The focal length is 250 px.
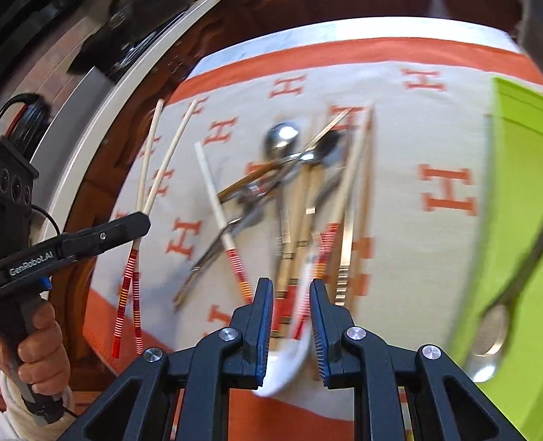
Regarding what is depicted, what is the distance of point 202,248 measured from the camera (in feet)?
0.823

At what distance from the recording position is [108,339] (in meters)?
0.274

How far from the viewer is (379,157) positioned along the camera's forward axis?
20.2 centimetres

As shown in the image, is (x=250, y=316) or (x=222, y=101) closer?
(x=250, y=316)

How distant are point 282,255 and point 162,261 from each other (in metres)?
0.158

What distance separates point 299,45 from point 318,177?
0.920 ft

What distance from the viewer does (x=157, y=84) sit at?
1.757 ft

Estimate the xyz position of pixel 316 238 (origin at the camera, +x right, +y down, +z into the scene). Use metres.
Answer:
(0.036, 0.015, 0.197)

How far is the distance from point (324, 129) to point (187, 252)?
18.9 cm

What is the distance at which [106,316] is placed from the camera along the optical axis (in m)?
0.292

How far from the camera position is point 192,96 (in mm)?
408

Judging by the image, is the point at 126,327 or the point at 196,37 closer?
the point at 126,327

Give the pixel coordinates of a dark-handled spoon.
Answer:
(521, 272)

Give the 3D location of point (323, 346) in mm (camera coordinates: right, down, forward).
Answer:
(17, 43, 75)

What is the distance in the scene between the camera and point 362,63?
25.9cm

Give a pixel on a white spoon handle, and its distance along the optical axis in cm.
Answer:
(283,369), 15.4 cm

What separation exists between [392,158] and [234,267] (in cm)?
17.1

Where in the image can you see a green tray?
(537, 224)

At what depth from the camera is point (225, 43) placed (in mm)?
725
